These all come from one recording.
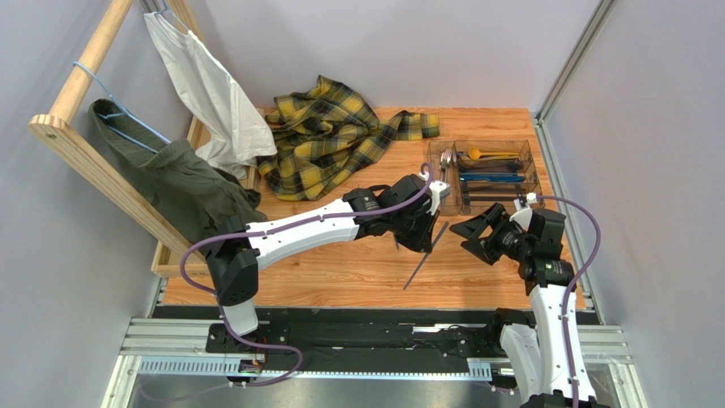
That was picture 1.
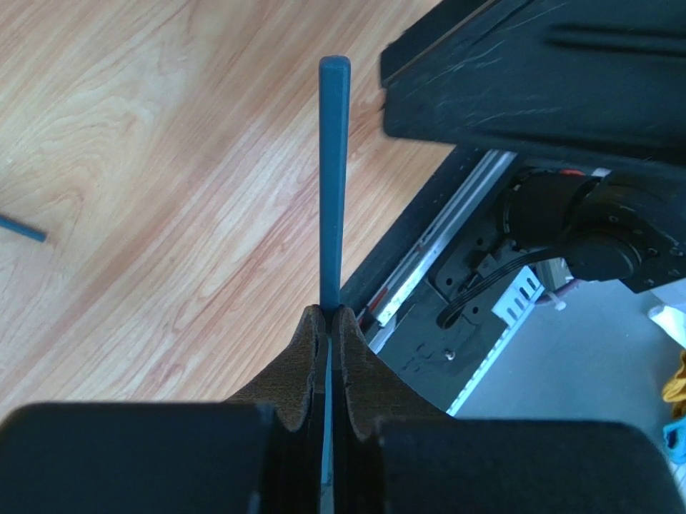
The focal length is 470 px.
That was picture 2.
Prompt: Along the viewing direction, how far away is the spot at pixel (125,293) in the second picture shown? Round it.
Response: 10 inches

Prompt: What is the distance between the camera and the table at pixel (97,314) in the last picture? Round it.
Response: 10 inches

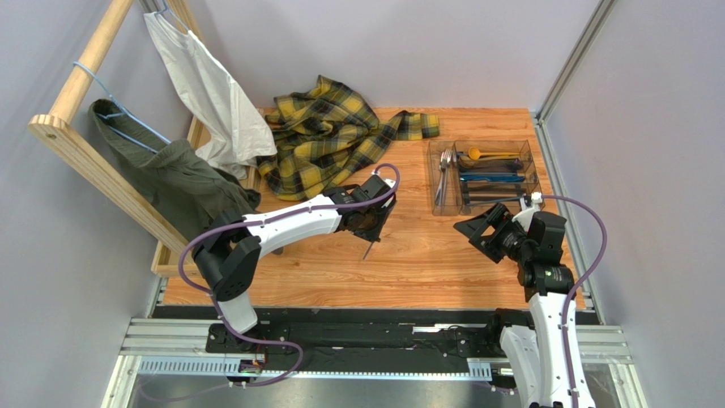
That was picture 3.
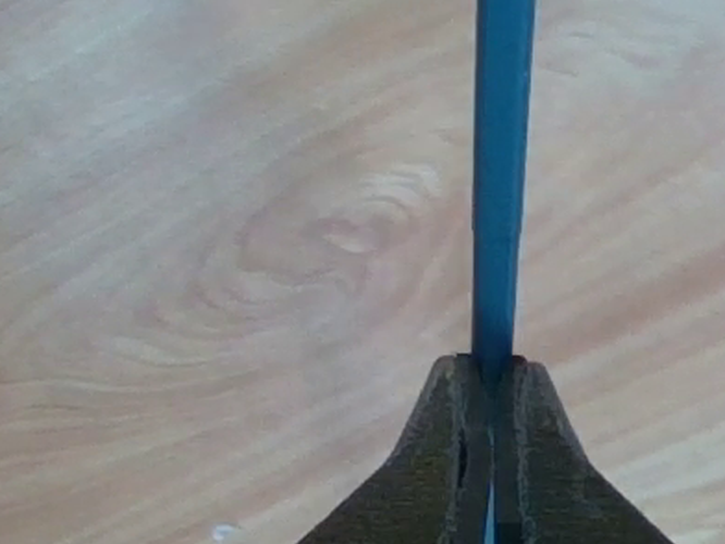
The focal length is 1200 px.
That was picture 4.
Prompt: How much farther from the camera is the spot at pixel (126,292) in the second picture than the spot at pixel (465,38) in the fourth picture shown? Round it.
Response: 3 inches

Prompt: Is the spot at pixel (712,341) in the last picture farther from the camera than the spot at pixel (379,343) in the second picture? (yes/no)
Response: no

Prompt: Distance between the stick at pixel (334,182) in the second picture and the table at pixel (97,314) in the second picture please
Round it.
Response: 8 inches

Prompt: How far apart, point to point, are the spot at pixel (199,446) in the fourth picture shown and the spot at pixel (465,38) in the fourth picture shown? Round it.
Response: 4 inches

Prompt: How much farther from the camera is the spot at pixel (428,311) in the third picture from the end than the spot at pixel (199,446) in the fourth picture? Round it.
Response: 6 inches

